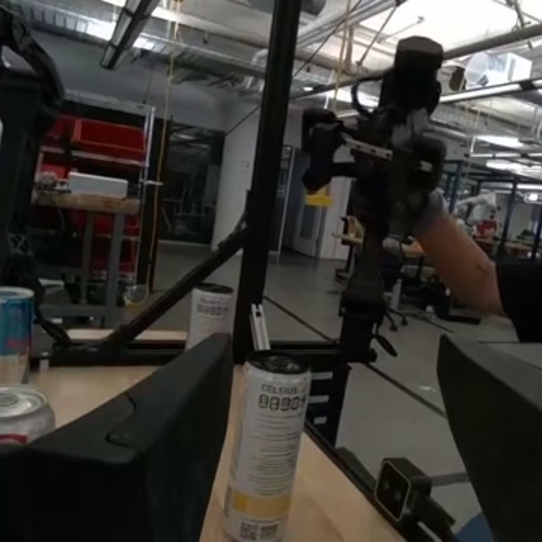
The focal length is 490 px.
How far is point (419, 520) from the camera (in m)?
0.45
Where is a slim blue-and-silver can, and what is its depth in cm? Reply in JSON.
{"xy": [6, 306], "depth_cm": 55.6}
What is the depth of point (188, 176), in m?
5.13
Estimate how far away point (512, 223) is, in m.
4.60
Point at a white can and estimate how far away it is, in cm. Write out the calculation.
Position in the image: (211, 300)
Opposite edges: (190, 315), (231, 319)
Size in the image = √((231 − 190)² + (319 − 315)²) = 41 px
Real size ≈ 5.4 cm
Distance = focal length × real size / size in the image = 490 × 5.4 / 41 = 64.5 cm
